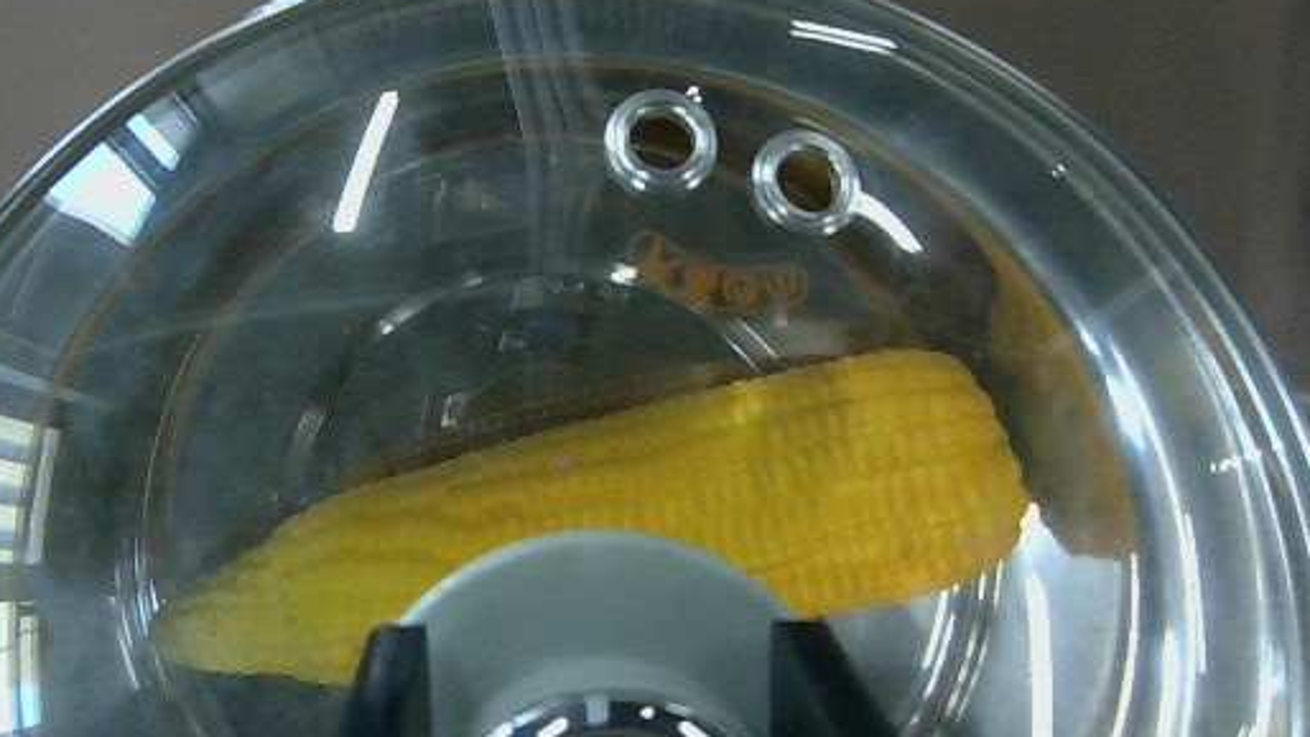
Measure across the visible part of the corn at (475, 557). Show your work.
Real span ~ 17.5 cm
Edges: (159, 621), (1011, 450)
Span in pixels = sqrt((1011 - 159)**2 + (621 - 450)**2) = 869 px
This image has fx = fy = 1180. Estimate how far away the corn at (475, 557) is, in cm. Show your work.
Depth = focal length * real span / span in pixels = 1180 * 17.5 / 869 = 23.8 cm
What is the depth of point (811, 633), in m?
0.15
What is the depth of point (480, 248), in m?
0.27
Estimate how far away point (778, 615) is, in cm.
15.0
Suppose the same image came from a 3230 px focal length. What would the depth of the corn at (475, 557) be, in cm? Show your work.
Depth = focal length * real span / span in pixels = 3230 * 17.5 / 869 = 65.0 cm
